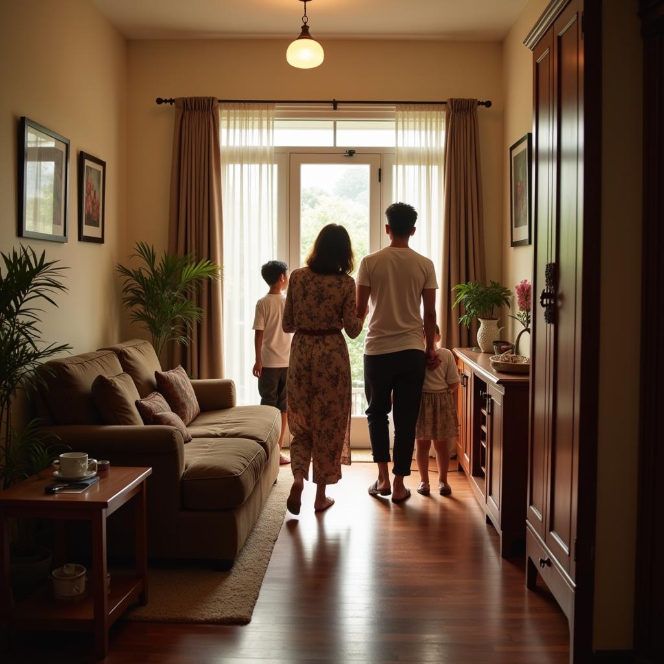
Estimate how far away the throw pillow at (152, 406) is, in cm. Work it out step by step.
Edges: (140, 416), (167, 403)
Physical span: about 15.0 cm
Span in the image = sqrt((167 - 140)^2 + (416 - 403)^2) = 30 px
Focal length: about 680 px
Depth = focal length * physical span / span in the image = 680 * 15.0 / 30 = 340.0 cm
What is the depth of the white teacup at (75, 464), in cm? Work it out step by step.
Edges: (53, 465), (97, 465)
Physical span: about 16.4 cm
Span in the image = 97 - 53 = 44 px
Depth = focal length * physical span / span in the image = 680 * 16.4 / 44 = 253.5 cm
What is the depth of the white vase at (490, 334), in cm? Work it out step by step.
Edges: (488, 319), (488, 353)
Physical span: about 22.7 cm
Span in the image = 353 - 319 = 34 px
Depth = focal length * physical span / span in the image = 680 * 22.7 / 34 = 454.0 cm
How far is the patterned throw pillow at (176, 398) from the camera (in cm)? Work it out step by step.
Edges: (159, 371), (189, 425)
Physical span: about 35.6 cm
Span in the image = sqrt((189 - 159)^2 + (425 - 371)^2) = 62 px
Depth = focal length * physical span / span in the image = 680 * 35.6 / 62 = 390.5 cm
